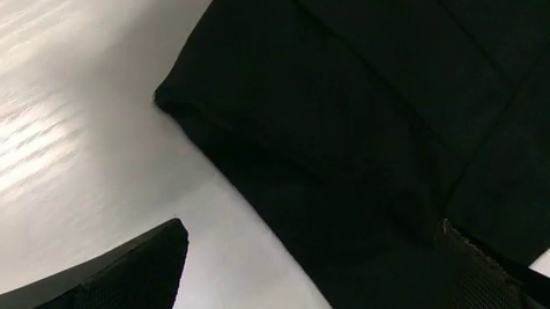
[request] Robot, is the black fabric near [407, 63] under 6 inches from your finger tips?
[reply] yes
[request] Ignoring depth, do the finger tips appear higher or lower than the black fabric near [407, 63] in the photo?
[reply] lower
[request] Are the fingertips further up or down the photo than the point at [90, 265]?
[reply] up
